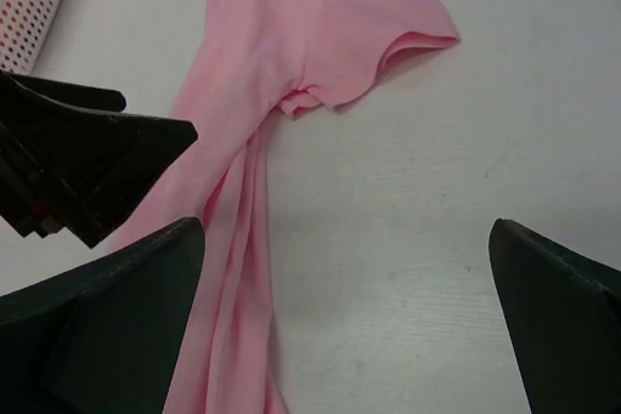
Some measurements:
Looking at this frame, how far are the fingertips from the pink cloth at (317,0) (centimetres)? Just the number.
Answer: 37.0
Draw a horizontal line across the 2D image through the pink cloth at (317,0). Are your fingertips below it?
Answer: yes
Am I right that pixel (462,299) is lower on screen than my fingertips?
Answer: yes
